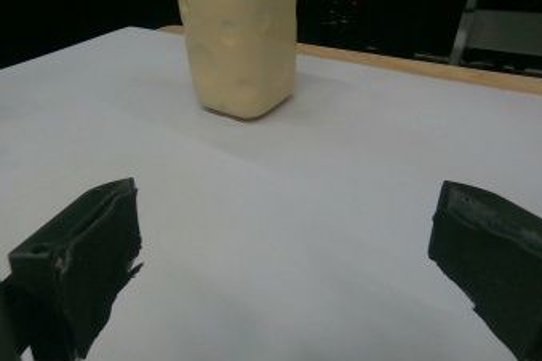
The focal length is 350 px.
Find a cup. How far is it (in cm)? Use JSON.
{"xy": [239, 23], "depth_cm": 26.8}
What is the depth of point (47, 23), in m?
0.696
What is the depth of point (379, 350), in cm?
15.5
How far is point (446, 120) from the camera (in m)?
0.302
